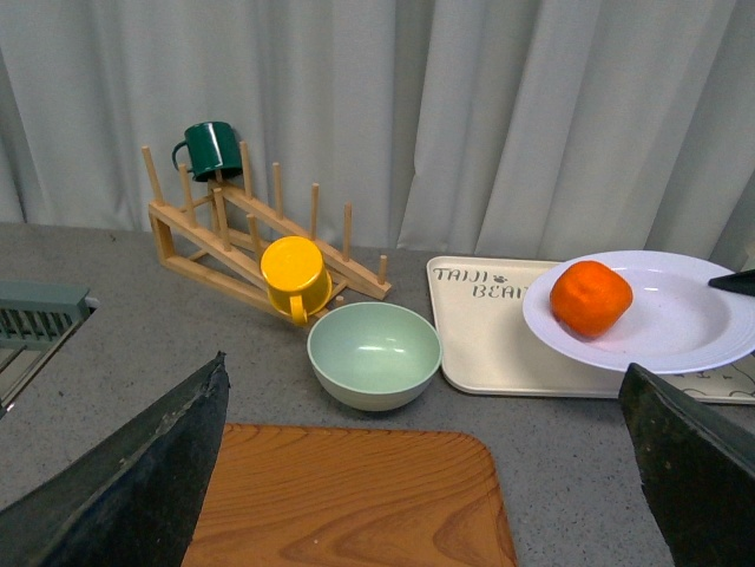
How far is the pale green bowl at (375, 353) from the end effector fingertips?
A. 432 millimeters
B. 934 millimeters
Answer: A. 432 millimeters
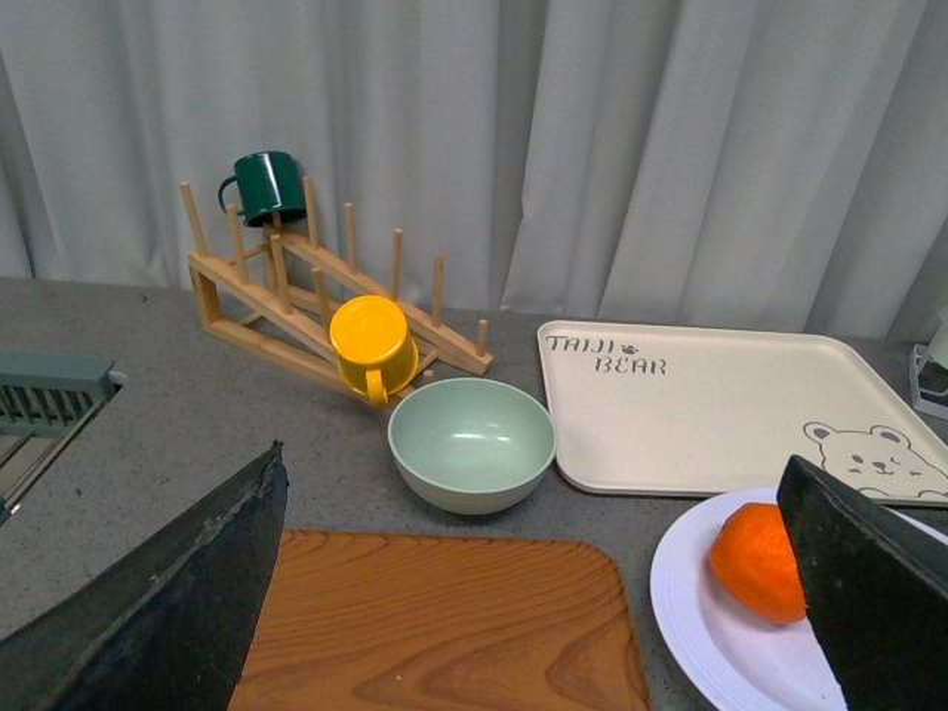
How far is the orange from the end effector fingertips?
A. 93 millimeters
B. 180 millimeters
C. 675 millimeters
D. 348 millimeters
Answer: D. 348 millimeters
